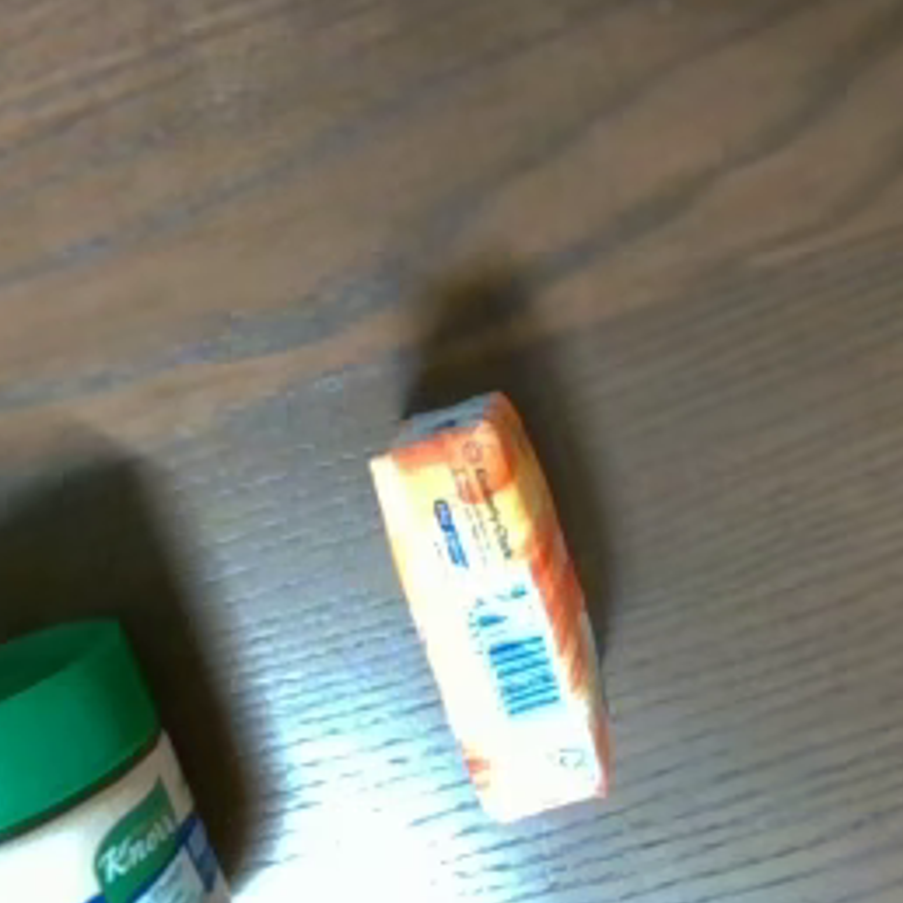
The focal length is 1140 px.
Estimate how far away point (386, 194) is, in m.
0.25
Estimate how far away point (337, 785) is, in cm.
26.9
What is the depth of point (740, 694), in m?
0.26
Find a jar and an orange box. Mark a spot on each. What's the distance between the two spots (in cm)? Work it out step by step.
Jar: at (36, 869), depth ≈ 20.9 cm
Orange box: at (481, 554), depth ≈ 20.6 cm
Offset across the image ≈ 10.1 cm
Depth offset = 20.9 - 20.6 = 0.3 cm
Straight-line distance = √(offset across the image² + depth offset²) = √(10.1² + 0.3²) = 10.1 cm
